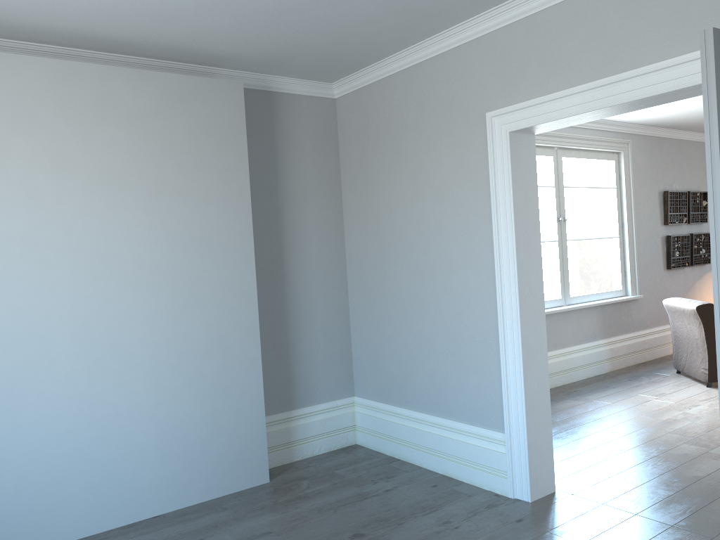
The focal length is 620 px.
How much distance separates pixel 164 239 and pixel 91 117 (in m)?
0.78

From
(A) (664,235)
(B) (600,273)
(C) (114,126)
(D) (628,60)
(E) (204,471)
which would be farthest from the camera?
(B) (600,273)

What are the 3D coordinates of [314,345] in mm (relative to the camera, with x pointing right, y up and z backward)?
(-336, -590, -4622)

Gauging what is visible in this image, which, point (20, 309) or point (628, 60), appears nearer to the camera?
point (628, 60)

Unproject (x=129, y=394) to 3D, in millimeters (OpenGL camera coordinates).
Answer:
(-1316, -734, -3553)

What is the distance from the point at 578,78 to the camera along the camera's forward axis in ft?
10.2

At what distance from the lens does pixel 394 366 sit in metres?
4.41

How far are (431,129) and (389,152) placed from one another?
435 mm

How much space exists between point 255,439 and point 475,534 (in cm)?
155

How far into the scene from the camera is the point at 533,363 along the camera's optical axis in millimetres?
3526

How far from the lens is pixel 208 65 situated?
160 inches

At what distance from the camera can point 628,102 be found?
2.88 metres

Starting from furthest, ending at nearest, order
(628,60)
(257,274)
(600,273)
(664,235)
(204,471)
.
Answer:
(600,273), (664,235), (257,274), (204,471), (628,60)

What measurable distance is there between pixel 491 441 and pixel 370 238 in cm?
166

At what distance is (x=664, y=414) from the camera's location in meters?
5.04

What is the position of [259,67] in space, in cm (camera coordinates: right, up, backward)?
(-67, 133, -417)

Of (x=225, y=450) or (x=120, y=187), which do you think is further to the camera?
(x=225, y=450)

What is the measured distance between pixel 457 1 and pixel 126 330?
256 centimetres

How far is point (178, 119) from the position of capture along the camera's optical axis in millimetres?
3763

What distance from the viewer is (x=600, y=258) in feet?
86.5

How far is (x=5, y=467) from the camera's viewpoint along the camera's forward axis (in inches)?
125

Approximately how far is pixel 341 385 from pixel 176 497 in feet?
4.88
